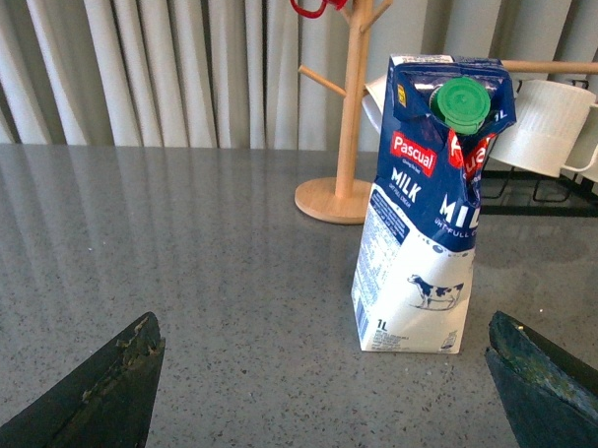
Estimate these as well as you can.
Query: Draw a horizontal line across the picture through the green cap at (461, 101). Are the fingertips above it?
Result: No.
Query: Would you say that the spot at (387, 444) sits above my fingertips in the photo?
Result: No.
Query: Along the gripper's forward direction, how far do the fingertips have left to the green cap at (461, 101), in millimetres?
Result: About 149 mm.
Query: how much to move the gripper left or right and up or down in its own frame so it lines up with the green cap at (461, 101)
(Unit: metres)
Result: 0.091 m right; 0.025 m up.
